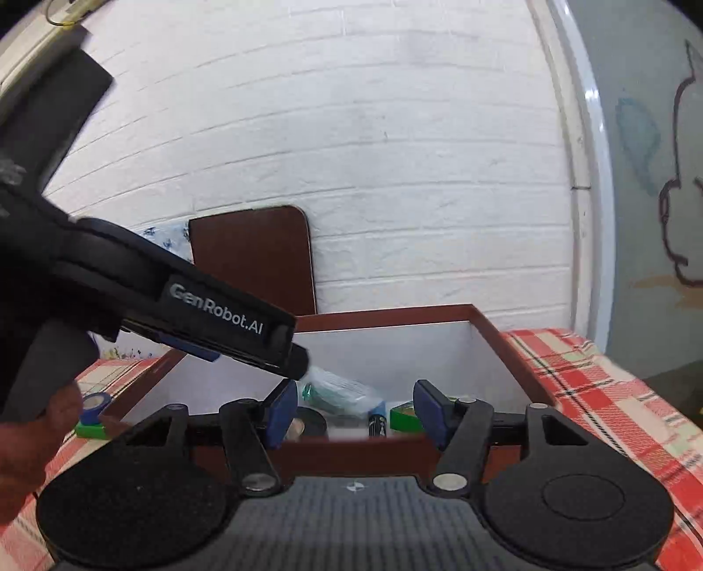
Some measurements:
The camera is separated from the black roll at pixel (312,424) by 29 centimeters.
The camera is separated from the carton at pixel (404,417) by 27 centimeters.
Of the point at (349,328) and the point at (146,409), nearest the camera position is the point at (146,409).
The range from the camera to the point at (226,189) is 51 centimeters.
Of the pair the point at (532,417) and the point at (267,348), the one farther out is the point at (267,348).
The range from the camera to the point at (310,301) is 52 centimeters.
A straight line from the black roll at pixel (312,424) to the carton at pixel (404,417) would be 9 centimeters long.
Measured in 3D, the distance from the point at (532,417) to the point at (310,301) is 46 centimeters.
